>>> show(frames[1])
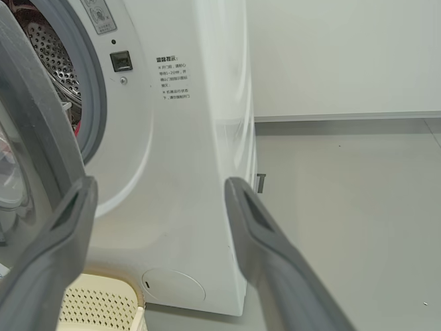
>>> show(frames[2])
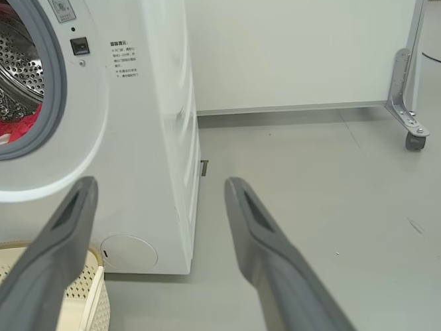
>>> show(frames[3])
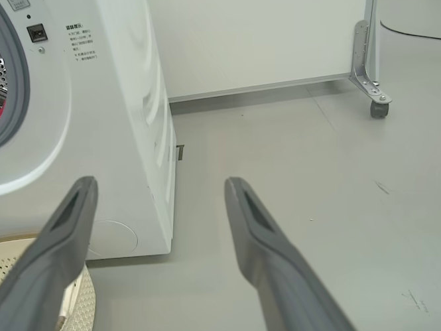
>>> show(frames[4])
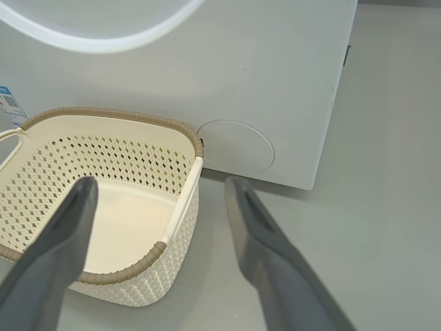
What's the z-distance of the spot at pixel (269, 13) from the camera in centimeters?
31.9 cm.
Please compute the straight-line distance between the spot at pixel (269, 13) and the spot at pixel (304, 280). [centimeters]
29.3 cm.
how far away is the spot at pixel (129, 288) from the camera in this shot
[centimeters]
31.5 cm.
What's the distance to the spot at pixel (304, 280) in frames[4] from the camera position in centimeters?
7.8 cm.
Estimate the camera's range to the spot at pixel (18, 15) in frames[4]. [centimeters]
38.8 cm.
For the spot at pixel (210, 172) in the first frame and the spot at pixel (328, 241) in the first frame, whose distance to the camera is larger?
The spot at pixel (328, 241) in the first frame.
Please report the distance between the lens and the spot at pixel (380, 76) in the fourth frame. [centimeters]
68.7 cm.
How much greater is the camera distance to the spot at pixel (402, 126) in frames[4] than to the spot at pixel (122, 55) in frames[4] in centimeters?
20.2 cm.
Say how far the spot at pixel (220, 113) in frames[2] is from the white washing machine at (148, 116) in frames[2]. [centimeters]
65.2 cm.
